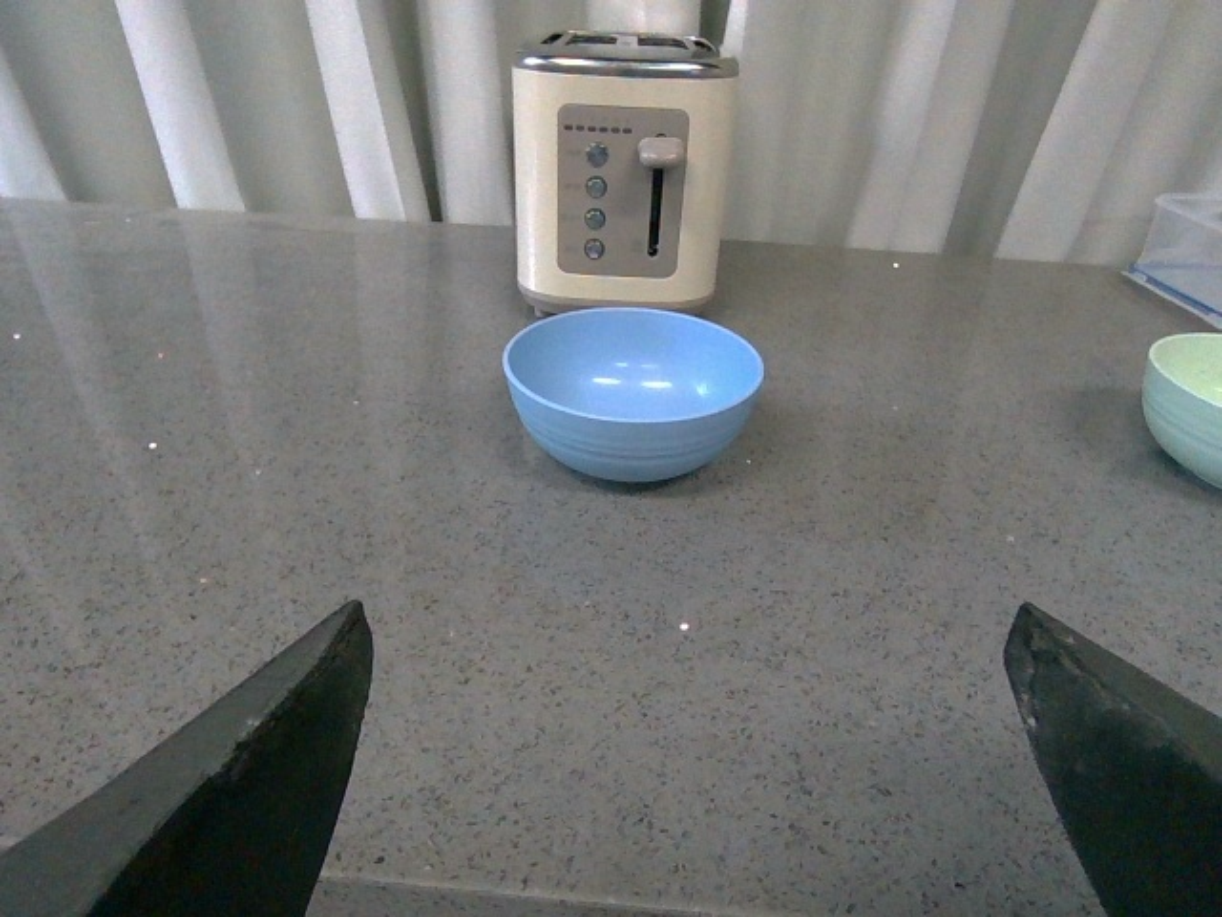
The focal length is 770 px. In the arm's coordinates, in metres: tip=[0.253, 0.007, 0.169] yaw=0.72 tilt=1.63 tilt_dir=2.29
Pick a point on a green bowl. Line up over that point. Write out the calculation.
Green bowl: at (1188, 405)
Where the gripper would land: below the image
Gap right in the image ≈ 0.293 m
Gap up in the image ≈ 0.279 m
Image right, in the arm's axes = (cos(yaw), sin(yaw)) = (cos(0.72), sin(0.72)) = (0.752, 0.659)
Image up, in the arm's axes = (-sin(yaw), cos(yaw)) = (-0.659, 0.752)
Move = gap right · image right + gap up · image up = 0.293 · (0.752, 0.659) + 0.279 · (-0.659, 0.752) = (0.036, 0.403) m
New position = tip + move = (0.253, 0.007) + (0.036, 0.403) = (0.289, 0.410) m
Length of the move = √(0.036² + 0.403²) = 0.405 m
Lined up before moving (within 0.02 m)? 0.405 ≥ 0.02, so no
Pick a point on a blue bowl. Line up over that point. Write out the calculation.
Blue bowl: at (634, 394)
Where the gripper would land: below the image
Gap right in the image ≈ 0.011 m
Gap up in the image ≈ 0.351 m
Image right, in the arm's axes = (cos(yaw), sin(yaw)) = (cos(0.72), sin(0.72)) = (0.752, 0.659)
Image up, in the arm's axes = (-sin(yaw), cos(yaw)) = (-0.659, 0.752)
Move = gap right · image right + gap up · image up = 0.011 · (0.752, 0.659) + 0.351 · (-0.659, 0.752) = (-0.223, 0.271) m
New position = tip + move = (0.253, 0.007) + (-0.223, 0.271) = (0.030, 0.278) m
Length of the move = √((-0.223)² + 0.271²) = 0.351 m
Lined up before moving (within 0.02 m)? 0.351 ≥ 0.02, so no
